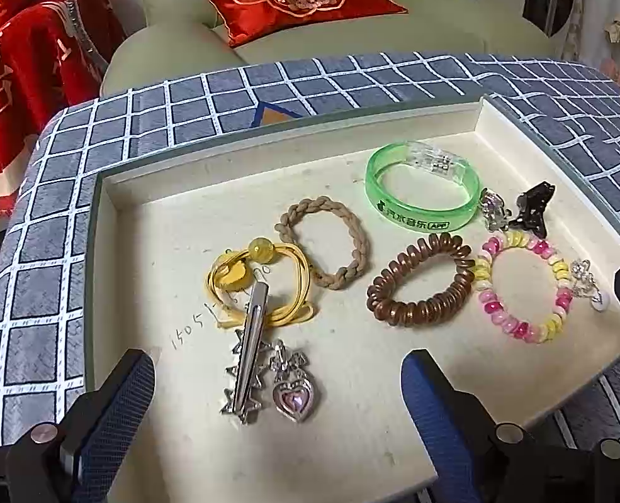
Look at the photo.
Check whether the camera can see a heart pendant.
Yes
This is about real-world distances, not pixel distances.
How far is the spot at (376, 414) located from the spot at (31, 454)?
Approximately 5.2 in
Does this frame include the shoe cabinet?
No
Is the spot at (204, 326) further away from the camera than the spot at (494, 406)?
Yes
